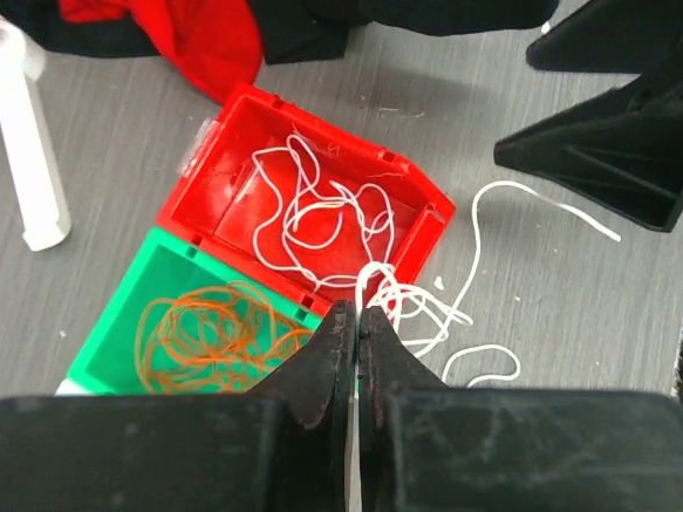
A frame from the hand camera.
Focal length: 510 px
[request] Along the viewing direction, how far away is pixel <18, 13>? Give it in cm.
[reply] 44.6cm
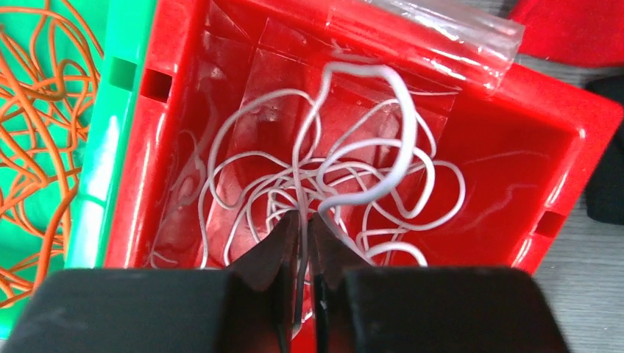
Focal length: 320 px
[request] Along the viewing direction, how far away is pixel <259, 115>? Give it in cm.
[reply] 15.4cm
